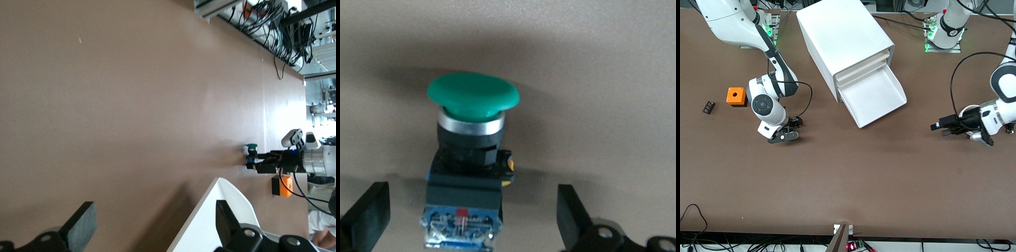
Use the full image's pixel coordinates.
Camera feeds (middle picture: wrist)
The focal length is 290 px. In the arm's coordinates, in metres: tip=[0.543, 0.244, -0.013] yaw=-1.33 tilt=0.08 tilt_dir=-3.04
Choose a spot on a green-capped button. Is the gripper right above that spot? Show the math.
Green-capped button: pixel (473, 131)
Going straight down, the gripper lands at: (475, 191)
Error right in the image ≈ 0.003 m
Error up in the image ≈ 0.051 m
Image right, in the arm's axes = (cos(yaw), sin(yaw)) = (cos(-1.33), sin(-1.33)) = (0.238, -0.971)
Image up, in the arm's axes = (-sin(yaw), cos(yaw)) = (0.971, 0.238)
Move = error right × image right + error up × image up = 0.003 × (0.238, -0.971) + 0.051 × (0.971, 0.238) = (0.050, 0.009) m
Target = tip + move = (0.543, 0.244) + (0.050, 0.009) = (0.593, 0.253) m
Length of the move = √(0.050² + 0.009²) = 0.051 m
Lined up (within 0.02 m)? 0.051 ≥ 0.02, so no
